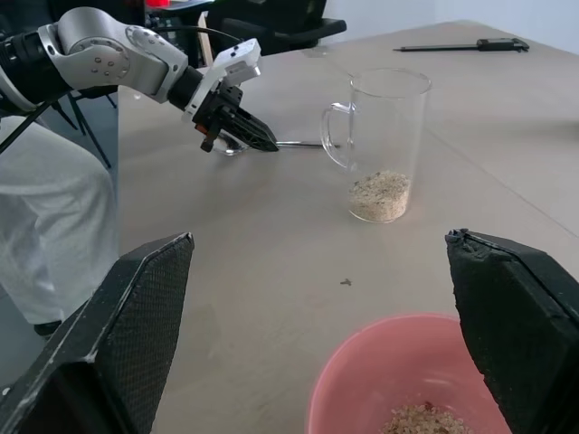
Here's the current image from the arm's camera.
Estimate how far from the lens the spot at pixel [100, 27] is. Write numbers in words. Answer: thirty-three centimetres
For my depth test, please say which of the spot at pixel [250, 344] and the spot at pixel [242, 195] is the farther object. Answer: the spot at pixel [242, 195]
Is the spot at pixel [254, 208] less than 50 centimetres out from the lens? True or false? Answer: true
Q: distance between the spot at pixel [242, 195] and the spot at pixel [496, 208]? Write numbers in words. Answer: twenty-four centimetres
